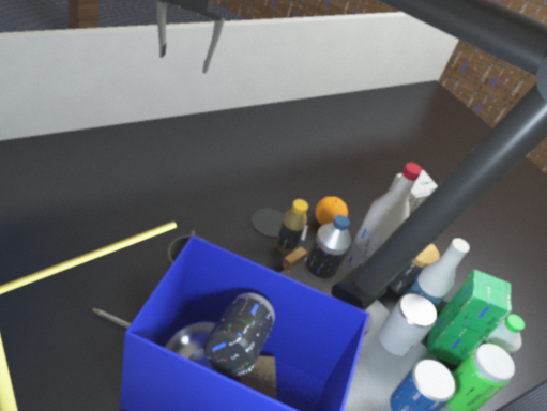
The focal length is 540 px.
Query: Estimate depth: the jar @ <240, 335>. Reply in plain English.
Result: The depth is 75.2 cm.
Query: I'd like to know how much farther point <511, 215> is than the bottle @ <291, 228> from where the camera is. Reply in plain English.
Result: Just about 33.4 cm.
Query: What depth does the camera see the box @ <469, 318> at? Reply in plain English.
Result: I'd estimate 96.9 cm.
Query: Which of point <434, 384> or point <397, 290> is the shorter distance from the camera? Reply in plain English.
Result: Looks like point <434, 384>.
